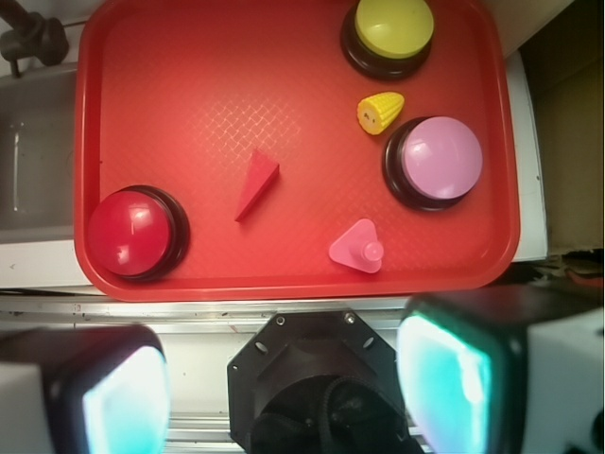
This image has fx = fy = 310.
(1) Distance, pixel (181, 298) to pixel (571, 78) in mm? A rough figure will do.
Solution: 420 mm
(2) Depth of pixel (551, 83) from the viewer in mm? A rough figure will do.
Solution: 286 mm
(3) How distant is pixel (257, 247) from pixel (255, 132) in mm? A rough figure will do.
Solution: 107 mm
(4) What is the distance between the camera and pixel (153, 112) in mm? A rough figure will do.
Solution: 290 mm
